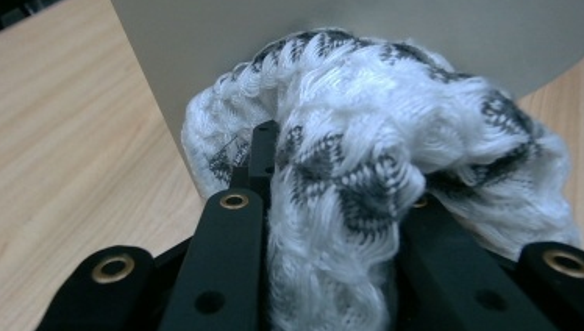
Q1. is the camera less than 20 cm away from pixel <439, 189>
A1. yes

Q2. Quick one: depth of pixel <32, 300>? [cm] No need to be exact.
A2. About 16 cm from the camera.

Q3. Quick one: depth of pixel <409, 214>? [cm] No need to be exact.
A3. 7 cm or so.

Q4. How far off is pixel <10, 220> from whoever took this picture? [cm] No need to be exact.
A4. Around 19 cm.

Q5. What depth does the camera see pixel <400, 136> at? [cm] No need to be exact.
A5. 6 cm, roughly.

